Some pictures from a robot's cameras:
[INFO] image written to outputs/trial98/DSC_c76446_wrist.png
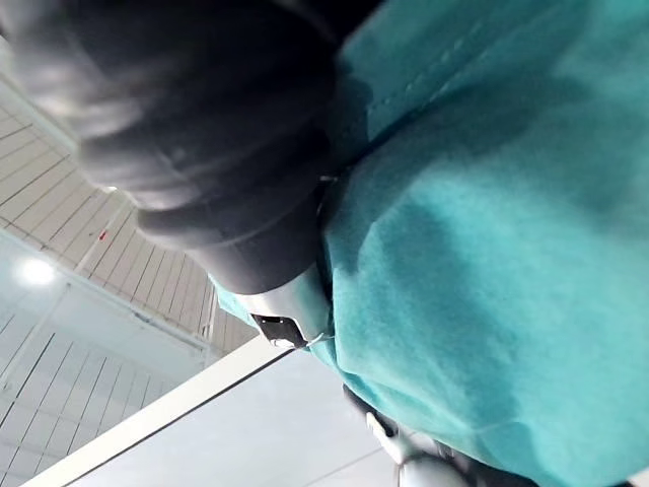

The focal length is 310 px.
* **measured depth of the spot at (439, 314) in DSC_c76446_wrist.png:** 7 cm
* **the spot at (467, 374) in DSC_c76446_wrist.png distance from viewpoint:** 8 cm
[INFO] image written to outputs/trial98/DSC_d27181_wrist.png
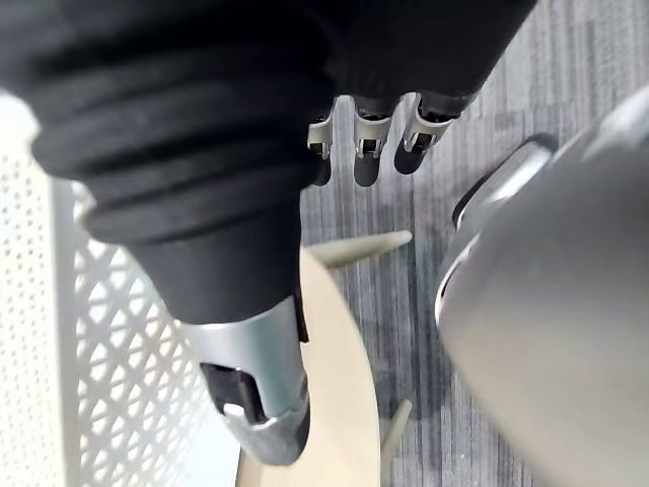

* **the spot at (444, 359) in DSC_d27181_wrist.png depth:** 58 cm
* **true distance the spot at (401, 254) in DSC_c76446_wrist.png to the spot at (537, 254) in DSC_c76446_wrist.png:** 3 cm
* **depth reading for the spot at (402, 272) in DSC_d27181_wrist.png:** 61 cm
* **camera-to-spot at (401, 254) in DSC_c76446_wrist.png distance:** 7 cm
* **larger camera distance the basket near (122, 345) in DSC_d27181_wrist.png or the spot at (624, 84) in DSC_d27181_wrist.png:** the spot at (624, 84) in DSC_d27181_wrist.png
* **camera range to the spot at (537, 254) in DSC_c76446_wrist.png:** 6 cm
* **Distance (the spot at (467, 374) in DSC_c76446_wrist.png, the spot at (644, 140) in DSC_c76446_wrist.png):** 6 cm
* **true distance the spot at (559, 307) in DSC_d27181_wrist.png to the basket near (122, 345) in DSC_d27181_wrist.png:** 16 cm
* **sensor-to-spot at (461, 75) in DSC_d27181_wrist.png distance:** 8 cm
